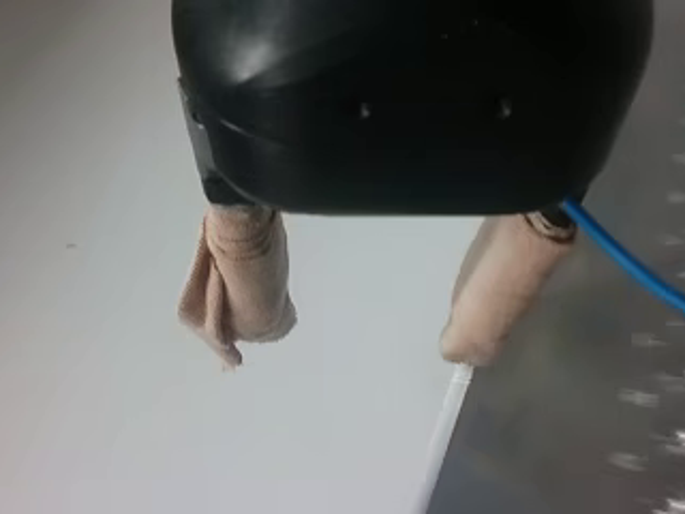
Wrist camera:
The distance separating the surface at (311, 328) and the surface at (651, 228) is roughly 123 mm.
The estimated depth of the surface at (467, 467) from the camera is 189 mm.
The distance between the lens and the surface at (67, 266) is 269 mm.
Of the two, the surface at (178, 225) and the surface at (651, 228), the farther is the surface at (178, 225).
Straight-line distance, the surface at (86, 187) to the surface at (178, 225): 57 mm.
